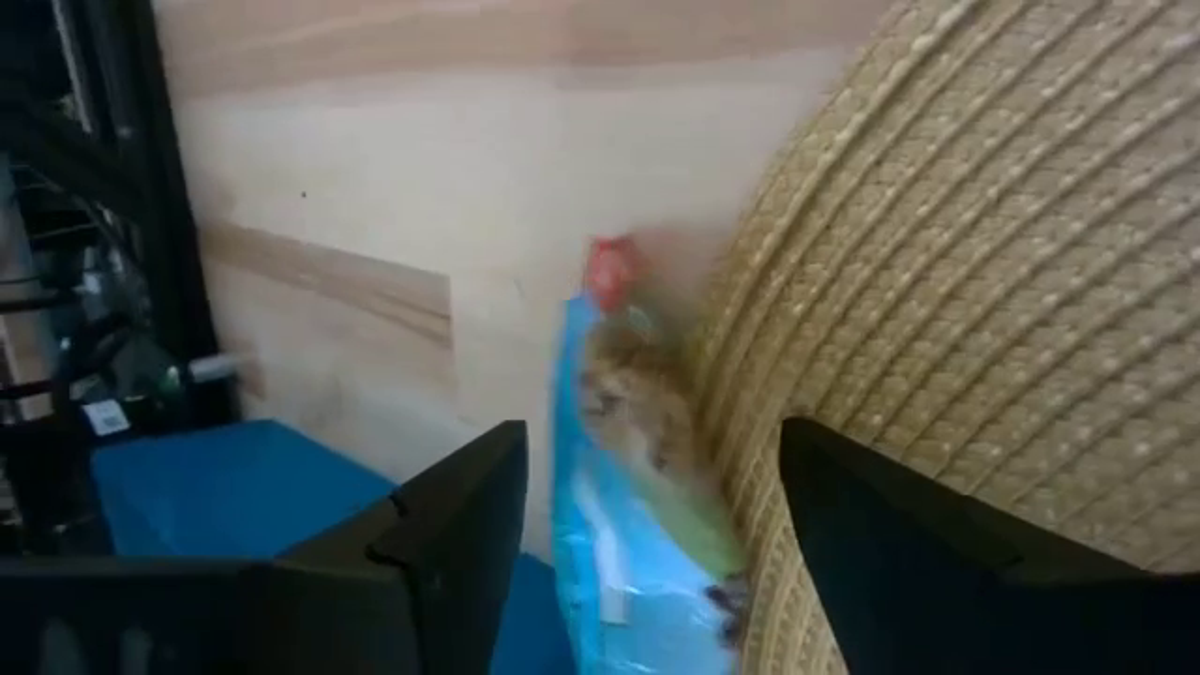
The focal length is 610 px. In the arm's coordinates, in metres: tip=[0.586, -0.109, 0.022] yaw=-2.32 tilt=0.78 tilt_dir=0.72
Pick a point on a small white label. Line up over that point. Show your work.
Small white label: at (104, 413)
Going straight down, the gripper lands at: (661, 449)
Gap right in the image ≈ -0.327 m
Gap up in the image ≈ -0.070 m (as if seen from straight overhead; perspective puts the point's pixel above the landing spot)
Image right, in the arm's axes = (cos(yaw), sin(yaw)) = (cos(-2.32), sin(-2.32)) = (-0.681, -0.732)
Image up, in the arm's axes = (-sin(yaw), cos(yaw)) = (0.732, -0.681)
Move = gap right * image right + gap up * image up = -0.327 * (-0.681, -0.732) + (-0.070) * (0.732, -0.681) = (0.171, 0.287) m
Goal = tip + move = (0.586, -0.109) + (0.171, 0.287) = (0.757, 0.178) m
Distance to move = sqrt(0.171^2 + 0.287^2) = 0.334 m
Lined up before moving (within 0.02 m)? 0.334 >= 0.02, so no
